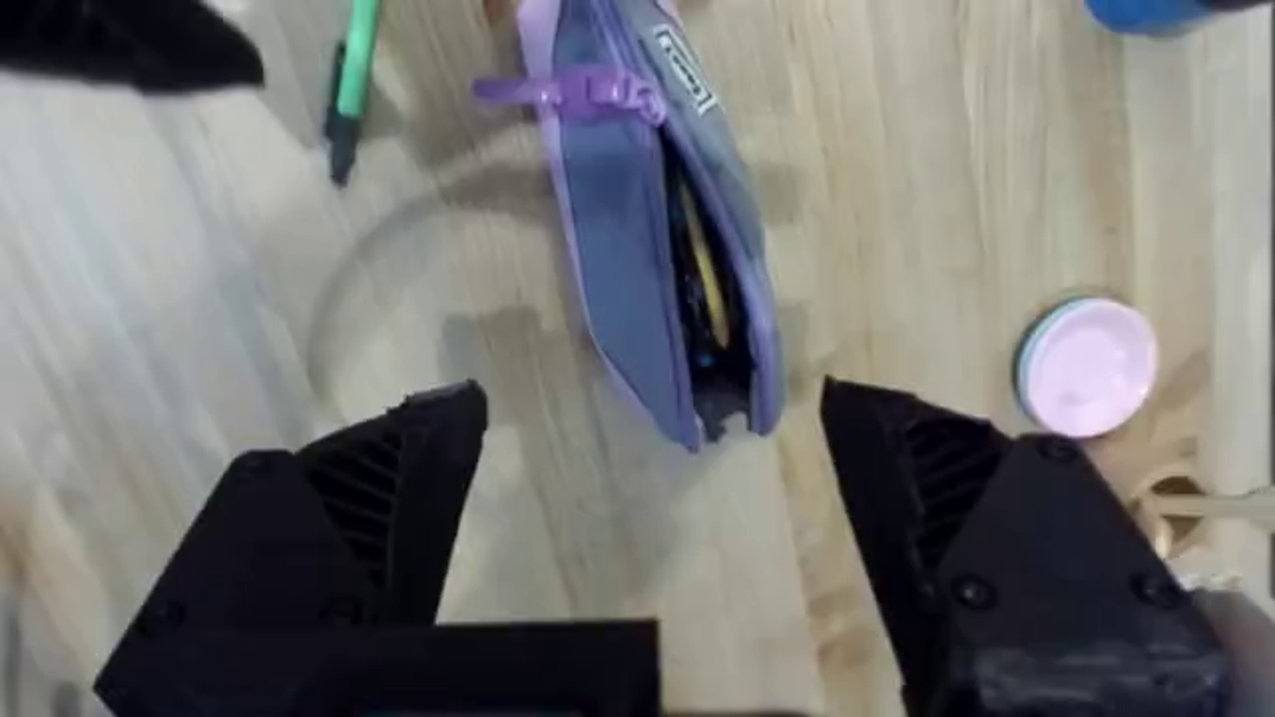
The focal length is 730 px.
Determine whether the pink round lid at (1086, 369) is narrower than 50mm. No.
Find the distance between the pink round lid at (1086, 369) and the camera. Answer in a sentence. The camera's distance to the pink round lid at (1086, 369) comes out to 420mm.
